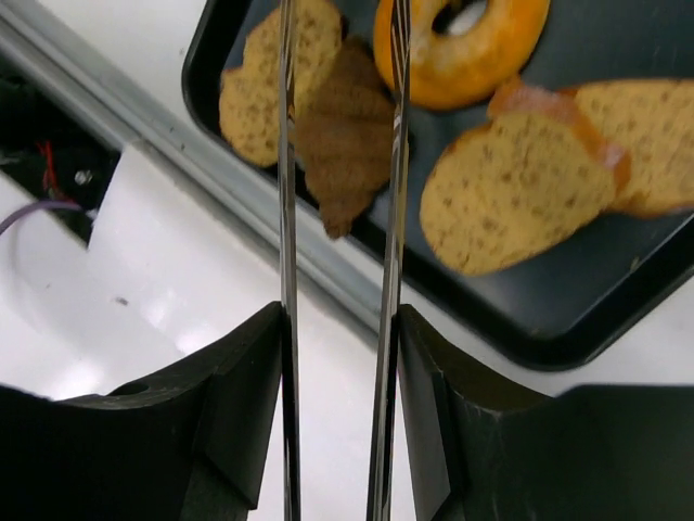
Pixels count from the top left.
**Range to pixel [97, 237]?**
roughly 39.7 cm

**Taking depth into account, what's the distance between pixel [359, 380] and pixel [97, 237]?**
roughly 27.8 cm

**At what distance from the camera does pixel [124, 55] appear?**
roughly 33.3 cm

**Need to know the nearer one: pixel [359, 380] or pixel [648, 343].**
pixel [648, 343]

**Which is nearer to the camera, would you say: pixel [557, 51] or pixel [399, 504]?**
pixel [557, 51]

**Camera-to-pixel [279, 78] range?**
roughly 26.6 cm

**What distance is there between pixel [648, 343] and pixel [399, 504]?**
roughly 25.8 cm

